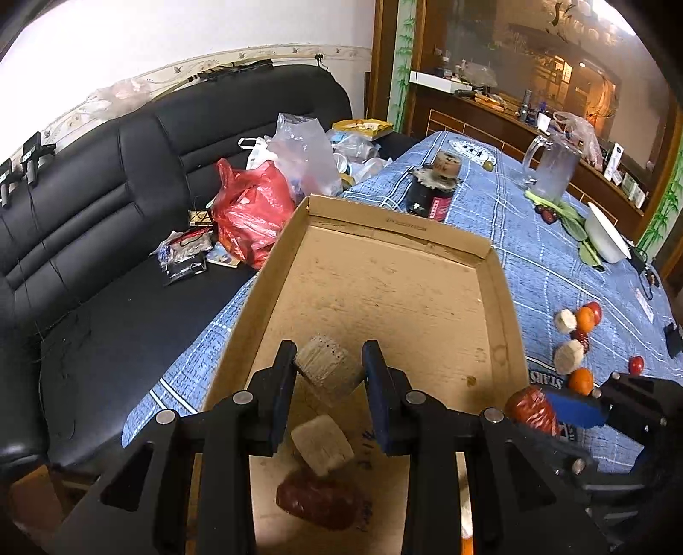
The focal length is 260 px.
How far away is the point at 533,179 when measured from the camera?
15.35 inches

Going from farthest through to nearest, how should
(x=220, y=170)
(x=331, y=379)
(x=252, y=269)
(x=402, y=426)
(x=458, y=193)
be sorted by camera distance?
(x=252, y=269), (x=220, y=170), (x=458, y=193), (x=331, y=379), (x=402, y=426)

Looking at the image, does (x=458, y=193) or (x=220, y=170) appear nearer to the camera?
(x=458, y=193)

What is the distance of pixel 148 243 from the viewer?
2.329ft

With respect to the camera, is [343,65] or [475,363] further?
[343,65]

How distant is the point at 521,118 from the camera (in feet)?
2.41

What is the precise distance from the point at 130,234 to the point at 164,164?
0.831 feet

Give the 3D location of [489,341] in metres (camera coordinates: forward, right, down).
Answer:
(0.204, 0.146, 0.056)

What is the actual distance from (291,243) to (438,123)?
1.16 meters

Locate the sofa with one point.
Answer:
(106, 205)

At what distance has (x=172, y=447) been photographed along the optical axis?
2.06 inches

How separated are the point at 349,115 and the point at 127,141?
102.7 centimetres

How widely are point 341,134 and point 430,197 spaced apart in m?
0.78

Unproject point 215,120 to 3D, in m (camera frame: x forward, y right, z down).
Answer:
(0.748, -0.403, -0.567)

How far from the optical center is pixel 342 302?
0.701 ft

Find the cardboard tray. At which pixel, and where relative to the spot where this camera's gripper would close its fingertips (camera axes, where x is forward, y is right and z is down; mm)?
[504,308], offset (69, 159, -9)

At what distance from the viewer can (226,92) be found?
2.419ft

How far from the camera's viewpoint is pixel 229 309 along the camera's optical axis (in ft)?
0.71

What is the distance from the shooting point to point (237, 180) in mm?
619
